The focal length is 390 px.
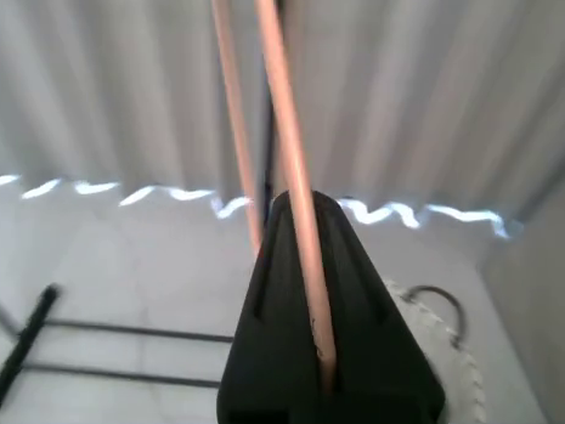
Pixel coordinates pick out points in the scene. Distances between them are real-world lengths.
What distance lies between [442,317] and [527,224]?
430 millimetres

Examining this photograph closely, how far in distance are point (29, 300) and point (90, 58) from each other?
2.692ft

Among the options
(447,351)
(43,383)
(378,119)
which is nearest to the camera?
(447,351)

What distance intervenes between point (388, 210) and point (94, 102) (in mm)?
1203

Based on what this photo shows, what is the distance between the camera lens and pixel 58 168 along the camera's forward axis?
1.592 meters

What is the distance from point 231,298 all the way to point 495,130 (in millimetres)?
1077

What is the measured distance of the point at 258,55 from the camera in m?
1.154

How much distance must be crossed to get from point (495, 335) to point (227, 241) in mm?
994

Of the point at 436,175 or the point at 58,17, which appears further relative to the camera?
the point at 436,175

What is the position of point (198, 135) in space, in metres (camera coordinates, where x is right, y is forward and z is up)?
(-0.310, 1.441, 0.280)

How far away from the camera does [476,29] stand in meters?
1.121

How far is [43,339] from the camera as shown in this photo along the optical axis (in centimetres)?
118.9

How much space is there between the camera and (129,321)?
49.61 inches

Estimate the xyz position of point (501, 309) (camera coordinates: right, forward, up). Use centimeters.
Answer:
(76.6, 139.3, -34.2)

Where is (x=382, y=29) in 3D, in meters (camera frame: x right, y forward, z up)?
(0.282, 1.129, 0.518)

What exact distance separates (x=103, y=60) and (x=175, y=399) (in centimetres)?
106.0

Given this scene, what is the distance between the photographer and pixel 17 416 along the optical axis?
1.040 metres

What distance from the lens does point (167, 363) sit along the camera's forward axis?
1174mm

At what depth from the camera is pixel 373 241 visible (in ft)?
5.166

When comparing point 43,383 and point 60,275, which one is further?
point 60,275

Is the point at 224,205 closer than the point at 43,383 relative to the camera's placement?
No

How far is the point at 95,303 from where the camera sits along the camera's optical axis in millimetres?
1295

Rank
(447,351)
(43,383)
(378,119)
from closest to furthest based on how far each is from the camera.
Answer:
1. (447,351)
2. (43,383)
3. (378,119)
